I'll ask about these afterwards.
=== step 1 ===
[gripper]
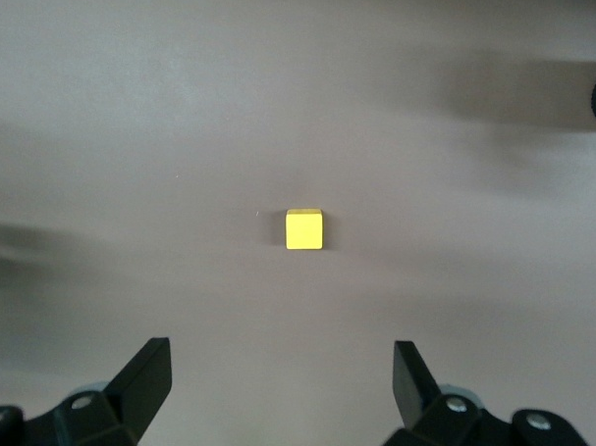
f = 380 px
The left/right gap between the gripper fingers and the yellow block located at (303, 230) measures 0.2 in to the right.
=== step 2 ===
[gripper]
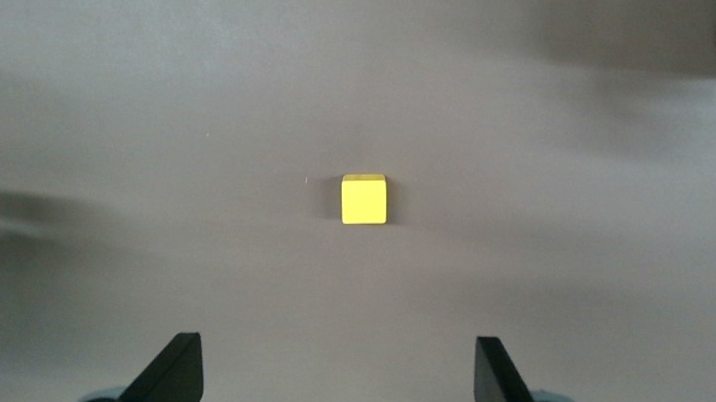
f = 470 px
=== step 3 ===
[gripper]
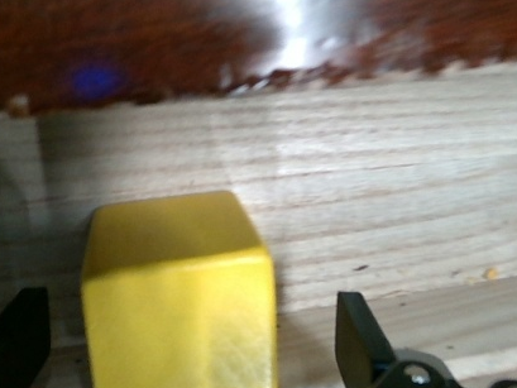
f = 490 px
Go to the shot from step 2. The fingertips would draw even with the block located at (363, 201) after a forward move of 14.2 in.
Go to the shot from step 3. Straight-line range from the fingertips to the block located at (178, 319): 1.5 in.
